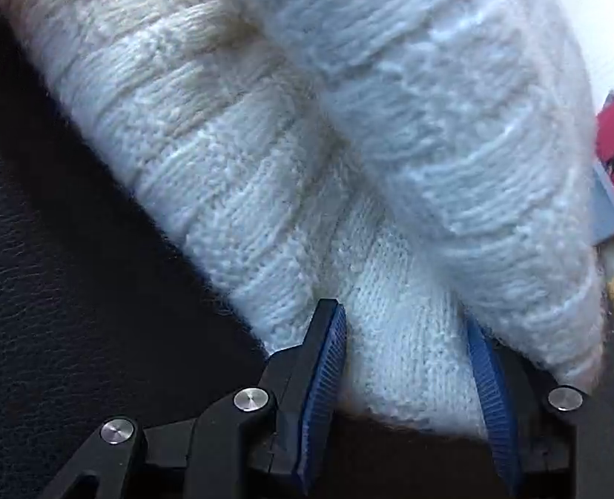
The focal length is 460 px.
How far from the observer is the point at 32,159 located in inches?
4.73

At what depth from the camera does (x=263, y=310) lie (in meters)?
0.13

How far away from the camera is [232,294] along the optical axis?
5.05 inches

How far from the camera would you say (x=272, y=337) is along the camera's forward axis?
13.1 cm

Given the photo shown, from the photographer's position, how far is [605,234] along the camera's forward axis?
1.70 meters

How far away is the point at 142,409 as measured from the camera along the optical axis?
111mm

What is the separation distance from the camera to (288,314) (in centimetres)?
12.8

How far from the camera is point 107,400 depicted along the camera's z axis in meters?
0.11
